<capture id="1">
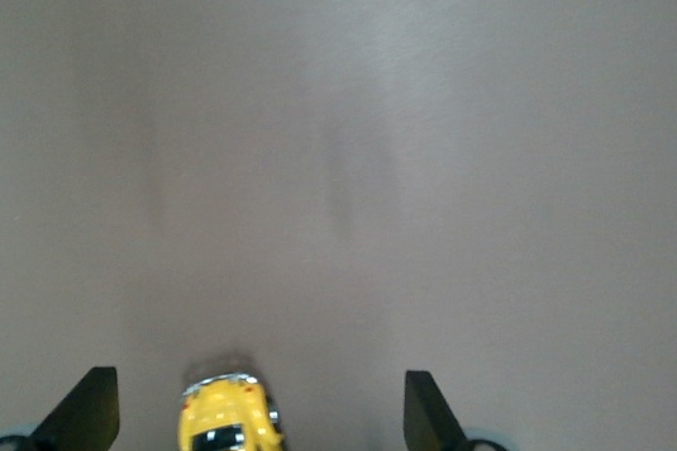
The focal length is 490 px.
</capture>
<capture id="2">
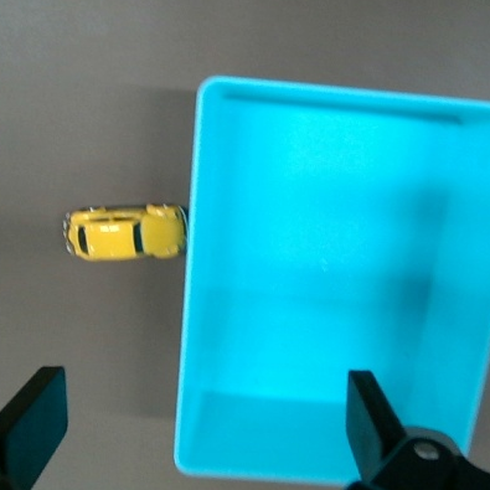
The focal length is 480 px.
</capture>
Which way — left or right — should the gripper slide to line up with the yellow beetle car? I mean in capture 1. left
